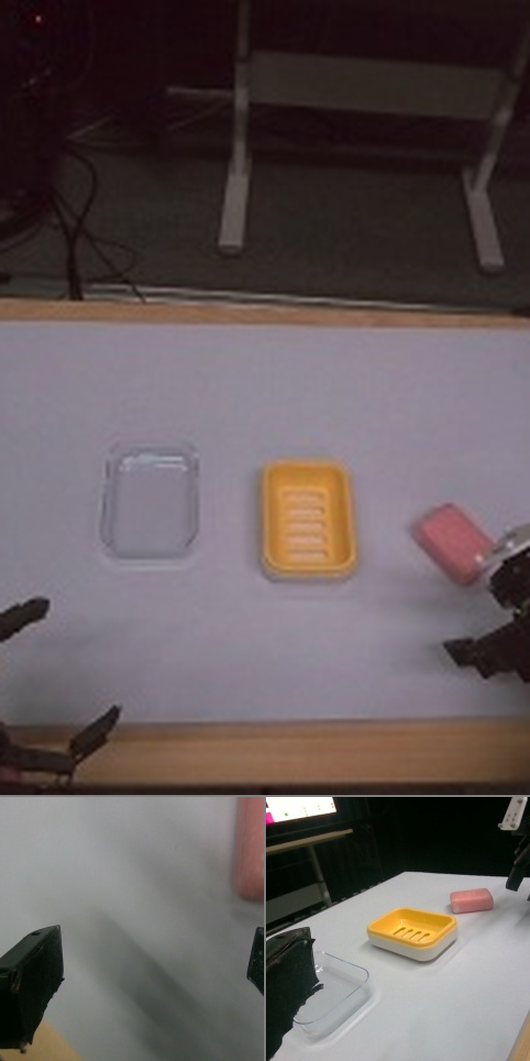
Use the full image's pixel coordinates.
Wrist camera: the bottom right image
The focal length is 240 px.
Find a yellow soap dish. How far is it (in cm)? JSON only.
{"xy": [412, 931], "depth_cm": 40.4}
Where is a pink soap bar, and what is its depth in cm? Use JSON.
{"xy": [471, 899], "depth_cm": 44.5}
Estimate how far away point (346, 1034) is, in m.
0.249
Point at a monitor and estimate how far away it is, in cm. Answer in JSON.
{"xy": [286, 808], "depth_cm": 166.2}
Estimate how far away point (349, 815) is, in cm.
193.3
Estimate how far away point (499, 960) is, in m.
0.316
